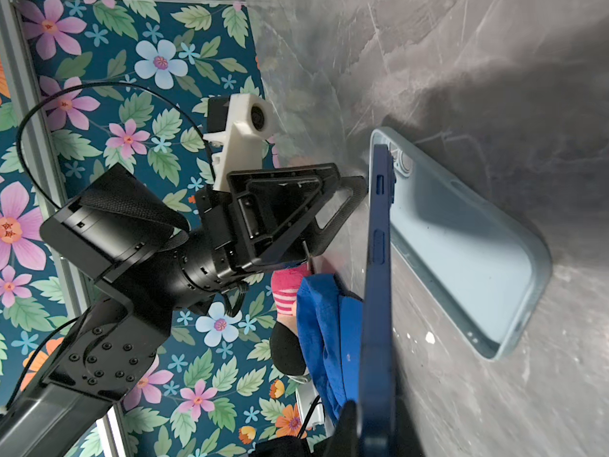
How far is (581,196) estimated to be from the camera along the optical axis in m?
0.10

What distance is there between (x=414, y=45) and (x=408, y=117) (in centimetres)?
3.9

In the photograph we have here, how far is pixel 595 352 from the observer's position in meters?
0.11

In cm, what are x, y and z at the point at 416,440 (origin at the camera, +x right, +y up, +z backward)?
(2.6, -4.7, -7.2)

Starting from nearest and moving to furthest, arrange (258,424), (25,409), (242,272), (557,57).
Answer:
(557,57) < (242,272) < (25,409) < (258,424)

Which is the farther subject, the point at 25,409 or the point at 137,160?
the point at 137,160

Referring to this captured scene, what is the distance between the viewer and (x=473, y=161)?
6.08 inches

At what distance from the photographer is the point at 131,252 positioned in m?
0.27

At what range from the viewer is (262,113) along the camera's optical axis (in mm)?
299

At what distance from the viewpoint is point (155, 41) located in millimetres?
724

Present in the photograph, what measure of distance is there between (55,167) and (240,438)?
2.062 ft

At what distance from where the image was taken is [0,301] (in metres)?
0.69

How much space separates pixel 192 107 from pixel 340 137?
0.51 meters

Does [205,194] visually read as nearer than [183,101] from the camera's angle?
Yes

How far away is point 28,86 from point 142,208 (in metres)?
0.55

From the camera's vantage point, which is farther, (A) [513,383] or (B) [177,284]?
(B) [177,284]

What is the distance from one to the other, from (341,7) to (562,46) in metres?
0.21

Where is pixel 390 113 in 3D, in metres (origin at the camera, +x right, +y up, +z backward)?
(0.063, 0.077, -0.225)

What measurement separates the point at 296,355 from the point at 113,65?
24.41 inches

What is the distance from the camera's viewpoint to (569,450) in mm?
127

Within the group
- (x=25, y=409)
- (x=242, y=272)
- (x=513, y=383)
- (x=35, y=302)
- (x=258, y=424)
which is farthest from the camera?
(x=258, y=424)

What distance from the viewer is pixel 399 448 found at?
0.07 metres

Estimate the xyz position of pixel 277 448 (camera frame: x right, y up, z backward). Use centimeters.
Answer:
(-3.2, -28.3, -46.4)
